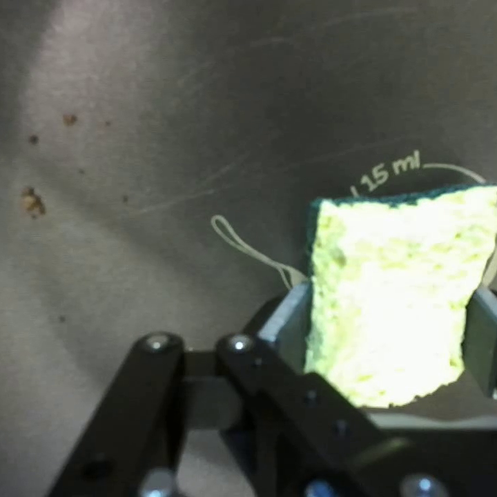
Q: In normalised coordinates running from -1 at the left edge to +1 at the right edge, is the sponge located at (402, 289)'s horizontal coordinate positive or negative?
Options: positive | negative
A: positive
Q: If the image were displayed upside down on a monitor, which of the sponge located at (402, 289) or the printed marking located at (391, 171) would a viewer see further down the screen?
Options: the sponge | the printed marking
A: the printed marking
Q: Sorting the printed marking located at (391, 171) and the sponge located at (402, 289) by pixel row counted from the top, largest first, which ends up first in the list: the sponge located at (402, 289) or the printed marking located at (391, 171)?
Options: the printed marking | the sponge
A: the sponge
